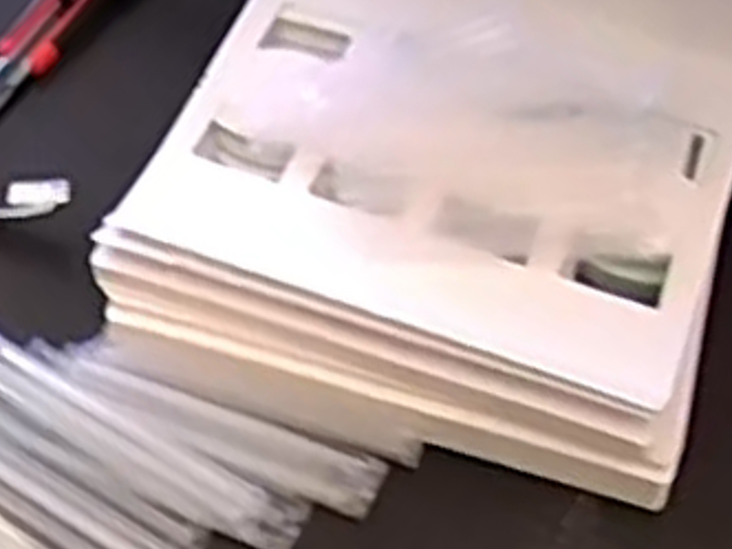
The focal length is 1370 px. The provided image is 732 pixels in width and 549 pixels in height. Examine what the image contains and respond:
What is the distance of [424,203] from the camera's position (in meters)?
0.675

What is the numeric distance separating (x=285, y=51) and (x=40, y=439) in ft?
0.841

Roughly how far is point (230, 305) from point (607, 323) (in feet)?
0.577

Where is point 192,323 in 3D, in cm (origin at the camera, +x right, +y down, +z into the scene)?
(-8.0, 2.3, 63.4)

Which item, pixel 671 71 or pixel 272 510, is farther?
pixel 671 71

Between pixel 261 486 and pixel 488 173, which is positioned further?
pixel 488 173

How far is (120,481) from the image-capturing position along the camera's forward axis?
60.2 centimetres

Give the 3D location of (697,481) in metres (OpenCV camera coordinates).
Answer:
(0.150, 0.094, 0.641)

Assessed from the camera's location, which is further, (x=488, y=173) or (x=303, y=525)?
(x=488, y=173)

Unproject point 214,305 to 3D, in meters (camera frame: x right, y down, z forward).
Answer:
(-0.069, 0.014, 0.630)

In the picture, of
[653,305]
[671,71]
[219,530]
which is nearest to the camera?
[219,530]

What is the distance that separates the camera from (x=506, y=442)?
620mm

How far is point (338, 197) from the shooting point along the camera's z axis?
0.678 meters

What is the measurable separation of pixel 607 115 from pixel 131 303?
25.9cm

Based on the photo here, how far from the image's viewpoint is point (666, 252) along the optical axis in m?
0.676

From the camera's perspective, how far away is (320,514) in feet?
2.007

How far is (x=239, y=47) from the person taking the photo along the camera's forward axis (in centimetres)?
72.9

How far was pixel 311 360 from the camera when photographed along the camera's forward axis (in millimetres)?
624

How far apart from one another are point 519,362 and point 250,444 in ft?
0.405

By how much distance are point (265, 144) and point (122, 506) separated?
20.6 centimetres

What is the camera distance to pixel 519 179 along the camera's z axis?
687 millimetres

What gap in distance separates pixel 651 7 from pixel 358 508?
313 mm

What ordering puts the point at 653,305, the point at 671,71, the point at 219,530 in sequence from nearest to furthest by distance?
the point at 219,530, the point at 653,305, the point at 671,71
